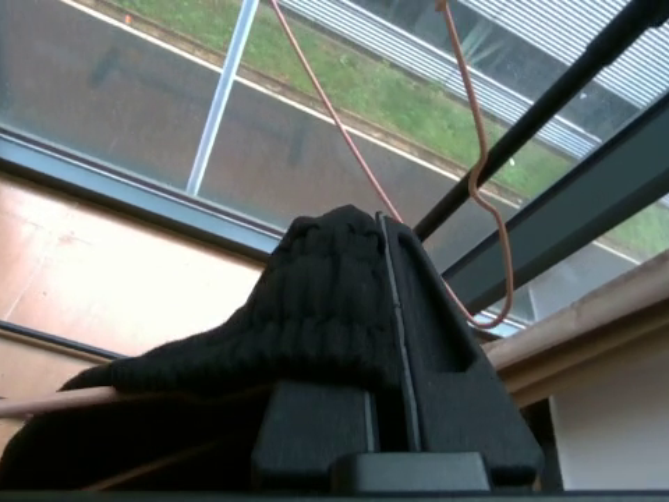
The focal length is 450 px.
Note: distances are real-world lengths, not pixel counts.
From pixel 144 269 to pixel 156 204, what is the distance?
199 millimetres

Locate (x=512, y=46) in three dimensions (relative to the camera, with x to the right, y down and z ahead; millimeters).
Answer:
(305, -352, 770)

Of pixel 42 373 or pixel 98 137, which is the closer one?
pixel 42 373

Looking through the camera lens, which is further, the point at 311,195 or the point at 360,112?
the point at 311,195

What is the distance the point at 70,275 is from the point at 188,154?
43.9cm

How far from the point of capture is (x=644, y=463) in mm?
1033

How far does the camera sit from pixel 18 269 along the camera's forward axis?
109.9 centimetres

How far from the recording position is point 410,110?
3.349 feet

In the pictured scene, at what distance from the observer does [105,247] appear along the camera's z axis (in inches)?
48.16

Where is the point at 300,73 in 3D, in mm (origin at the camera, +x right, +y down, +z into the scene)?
(-77, -398, 1000)

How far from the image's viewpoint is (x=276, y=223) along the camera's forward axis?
1.423 m

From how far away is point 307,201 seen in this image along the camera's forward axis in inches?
52.21

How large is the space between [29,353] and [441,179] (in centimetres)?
108.0

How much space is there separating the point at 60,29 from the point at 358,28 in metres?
0.657

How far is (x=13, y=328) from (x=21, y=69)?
0.615m

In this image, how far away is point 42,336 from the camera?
3.386ft

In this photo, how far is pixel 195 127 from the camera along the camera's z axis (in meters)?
1.150

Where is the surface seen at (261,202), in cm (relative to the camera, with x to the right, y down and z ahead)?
(-22.0, -14.7, 135.2)

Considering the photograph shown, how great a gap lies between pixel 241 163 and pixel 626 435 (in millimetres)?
1193

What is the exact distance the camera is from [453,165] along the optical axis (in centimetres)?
114.8
